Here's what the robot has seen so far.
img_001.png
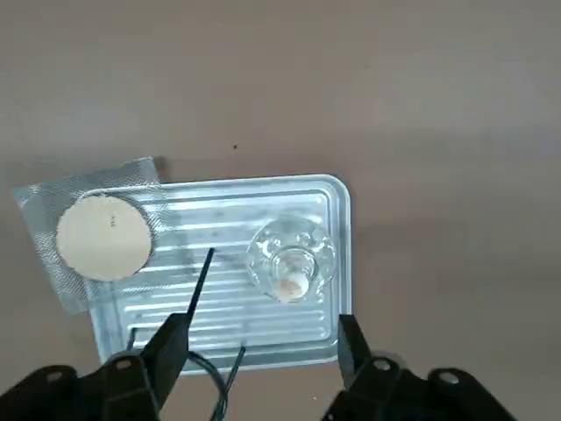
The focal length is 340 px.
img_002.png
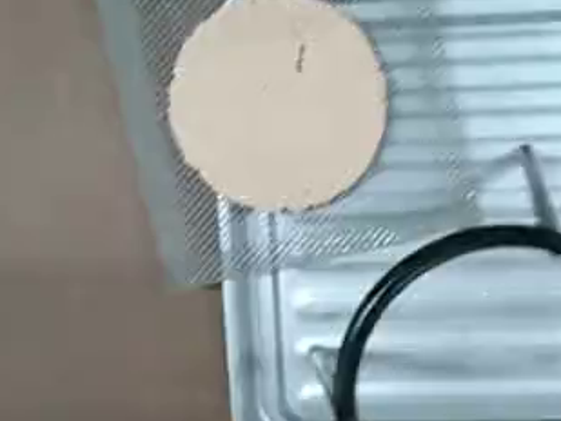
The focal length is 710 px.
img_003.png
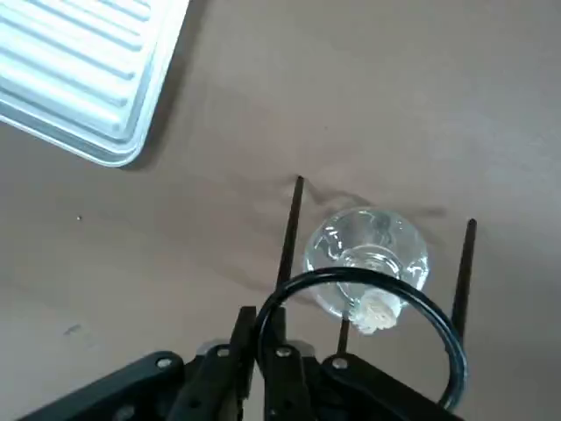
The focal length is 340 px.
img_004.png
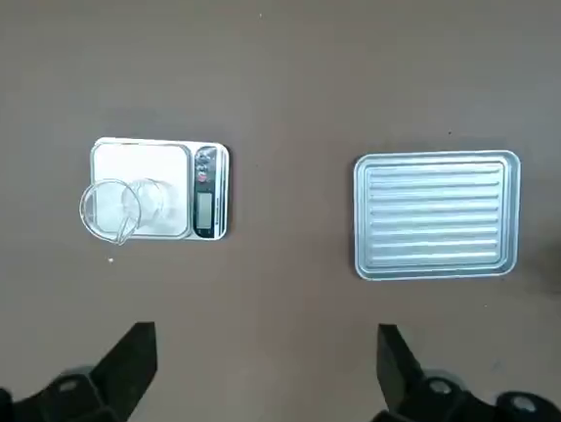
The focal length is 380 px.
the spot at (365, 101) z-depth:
57.2 cm
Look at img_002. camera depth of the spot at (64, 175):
31.6 cm
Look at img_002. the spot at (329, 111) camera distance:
27.9 cm
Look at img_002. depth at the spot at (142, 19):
30.6 cm
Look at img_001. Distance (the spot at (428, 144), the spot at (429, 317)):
18.5 cm
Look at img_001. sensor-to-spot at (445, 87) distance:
31.4 cm
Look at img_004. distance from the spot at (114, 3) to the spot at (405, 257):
58.7 cm
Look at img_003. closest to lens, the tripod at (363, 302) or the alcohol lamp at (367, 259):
the tripod
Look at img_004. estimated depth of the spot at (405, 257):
60.0 cm
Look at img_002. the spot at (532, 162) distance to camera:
27.0 cm
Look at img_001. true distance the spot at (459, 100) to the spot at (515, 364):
30.5 cm
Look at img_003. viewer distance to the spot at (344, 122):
23.4 cm
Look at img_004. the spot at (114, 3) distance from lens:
56.0 cm
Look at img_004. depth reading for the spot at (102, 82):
57.5 cm
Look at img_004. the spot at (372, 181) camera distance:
57.9 cm
